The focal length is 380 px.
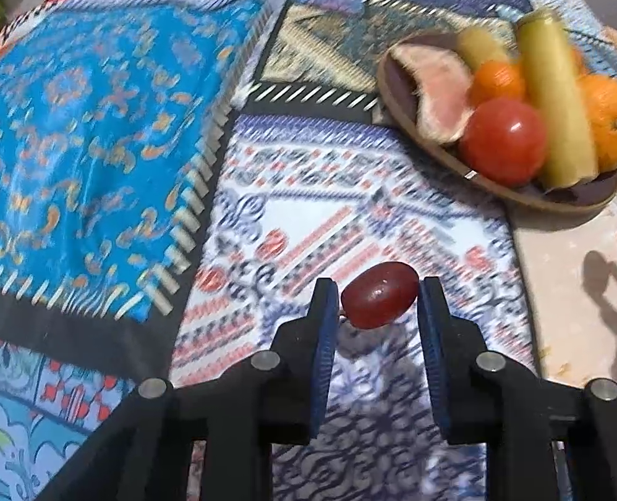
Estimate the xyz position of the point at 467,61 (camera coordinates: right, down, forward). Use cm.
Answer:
(11.4, -13.8, 23.7)

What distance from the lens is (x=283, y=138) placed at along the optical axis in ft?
0.699

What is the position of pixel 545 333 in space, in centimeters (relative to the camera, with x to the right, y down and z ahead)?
(11.6, 4.6, 16.2)

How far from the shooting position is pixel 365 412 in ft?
0.488

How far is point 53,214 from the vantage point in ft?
0.580

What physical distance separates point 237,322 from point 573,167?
0.610 ft

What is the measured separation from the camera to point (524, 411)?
0.062 metres

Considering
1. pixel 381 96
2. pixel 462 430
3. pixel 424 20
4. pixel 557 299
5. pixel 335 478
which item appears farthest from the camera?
pixel 424 20

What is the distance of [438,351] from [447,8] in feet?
1.253

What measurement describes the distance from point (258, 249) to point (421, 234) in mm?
83

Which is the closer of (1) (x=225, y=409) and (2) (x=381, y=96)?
(1) (x=225, y=409)

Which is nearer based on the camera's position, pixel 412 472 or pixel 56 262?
pixel 412 472

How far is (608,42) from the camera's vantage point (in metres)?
0.326

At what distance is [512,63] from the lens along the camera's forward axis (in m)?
0.180

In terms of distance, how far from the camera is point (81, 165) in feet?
0.600

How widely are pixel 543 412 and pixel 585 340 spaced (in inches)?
5.46

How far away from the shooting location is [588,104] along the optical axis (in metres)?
0.171

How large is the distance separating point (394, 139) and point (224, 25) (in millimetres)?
154

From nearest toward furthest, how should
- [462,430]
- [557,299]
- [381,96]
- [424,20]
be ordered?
[462,430] → [557,299] → [381,96] → [424,20]

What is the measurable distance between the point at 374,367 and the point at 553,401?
0.320ft

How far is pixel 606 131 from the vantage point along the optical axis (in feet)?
0.558

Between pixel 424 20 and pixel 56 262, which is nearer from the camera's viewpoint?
pixel 56 262

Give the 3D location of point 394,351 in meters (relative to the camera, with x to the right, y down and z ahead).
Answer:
(0.036, 0.045, 0.160)
